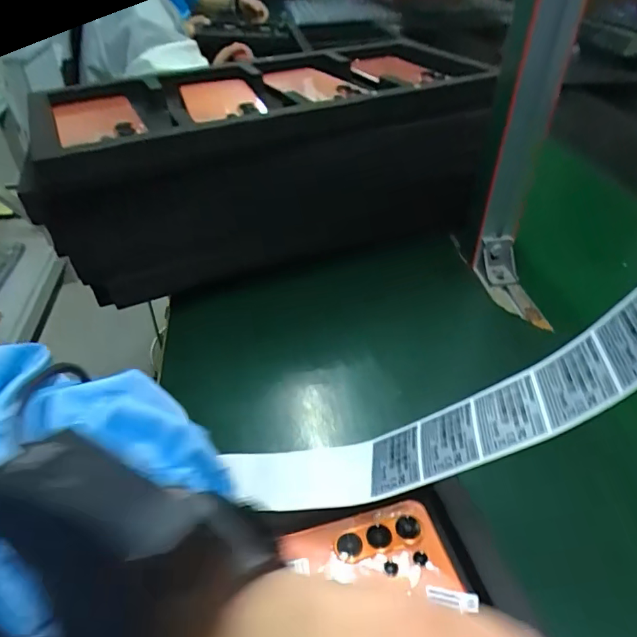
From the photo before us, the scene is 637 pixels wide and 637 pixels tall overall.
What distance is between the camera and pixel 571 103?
1037 millimetres

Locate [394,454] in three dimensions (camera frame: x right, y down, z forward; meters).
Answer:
(0.046, 0.083, 0.295)

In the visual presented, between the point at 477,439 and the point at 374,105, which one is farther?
the point at 374,105

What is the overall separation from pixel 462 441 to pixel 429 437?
0.023 metres

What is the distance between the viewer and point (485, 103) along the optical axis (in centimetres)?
51.2

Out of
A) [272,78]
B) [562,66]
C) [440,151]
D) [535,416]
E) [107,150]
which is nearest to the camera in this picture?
[535,416]

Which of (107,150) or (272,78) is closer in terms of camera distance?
(107,150)

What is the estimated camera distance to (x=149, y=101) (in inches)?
19.91

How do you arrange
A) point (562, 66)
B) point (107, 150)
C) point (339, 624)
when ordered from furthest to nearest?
point (562, 66)
point (107, 150)
point (339, 624)

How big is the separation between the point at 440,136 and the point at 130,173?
0.320 meters

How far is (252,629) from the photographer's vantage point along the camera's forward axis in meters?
0.126

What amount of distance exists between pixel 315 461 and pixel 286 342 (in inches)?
11.47

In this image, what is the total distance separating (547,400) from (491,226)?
1.114 ft

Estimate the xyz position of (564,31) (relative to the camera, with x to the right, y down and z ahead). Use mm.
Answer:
(214, -250, 423)

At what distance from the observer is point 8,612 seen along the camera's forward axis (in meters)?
0.169

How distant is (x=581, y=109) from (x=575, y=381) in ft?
3.418

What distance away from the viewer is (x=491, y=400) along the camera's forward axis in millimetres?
270

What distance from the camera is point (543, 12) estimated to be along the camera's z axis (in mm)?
396

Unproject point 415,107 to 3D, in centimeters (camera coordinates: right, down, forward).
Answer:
(9.8, -21.4, 49.0)

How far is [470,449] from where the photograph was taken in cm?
25.9

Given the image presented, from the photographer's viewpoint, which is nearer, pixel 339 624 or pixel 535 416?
pixel 339 624

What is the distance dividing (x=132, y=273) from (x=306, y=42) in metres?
0.947

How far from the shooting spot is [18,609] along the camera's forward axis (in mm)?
169
